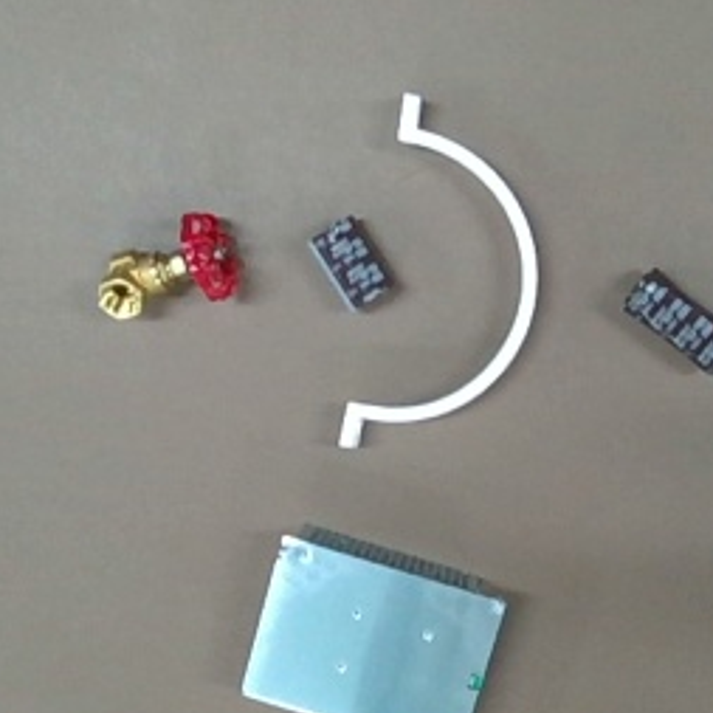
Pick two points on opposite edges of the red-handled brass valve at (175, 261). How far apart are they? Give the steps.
Actual size ≈ 7.5 cm
Endpoints: (105, 276), (235, 250)
Size in the image = √((235 - 105)² + (276 - 250)²) = 133 px
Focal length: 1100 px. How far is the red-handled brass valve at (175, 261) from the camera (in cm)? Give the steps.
Depth = focal length · actual size / size in the image = 1100 · 7.5 / 133 = 62.0 cm
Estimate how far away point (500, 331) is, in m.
0.624
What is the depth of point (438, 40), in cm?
60.7
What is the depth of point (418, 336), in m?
0.629
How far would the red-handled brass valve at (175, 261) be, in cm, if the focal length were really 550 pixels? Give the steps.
Depth = focal length · actual size / size in the image = 550 · 7.5 / 133 = 31.0 cm
